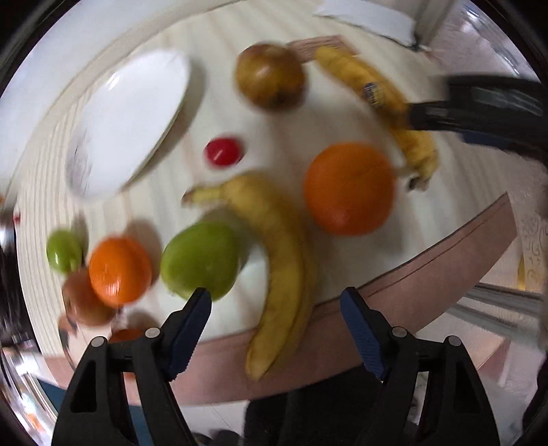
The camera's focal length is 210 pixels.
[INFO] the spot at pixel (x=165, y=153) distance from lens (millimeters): 166
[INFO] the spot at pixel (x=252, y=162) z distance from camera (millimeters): 158
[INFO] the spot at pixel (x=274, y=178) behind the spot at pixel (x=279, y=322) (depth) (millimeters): 31
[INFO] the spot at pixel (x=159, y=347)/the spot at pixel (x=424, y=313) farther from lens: spot at pixel (x=424, y=313)
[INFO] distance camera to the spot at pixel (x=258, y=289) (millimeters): 150
